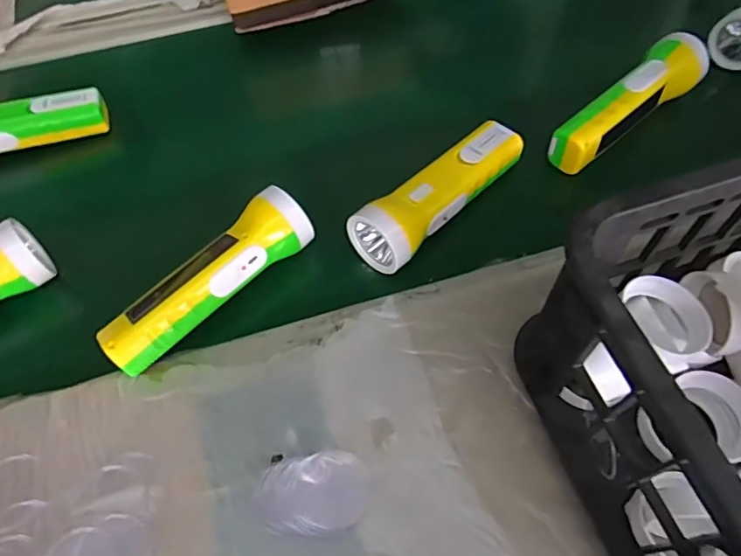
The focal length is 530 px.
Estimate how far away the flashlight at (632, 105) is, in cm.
46.1
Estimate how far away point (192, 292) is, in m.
0.366
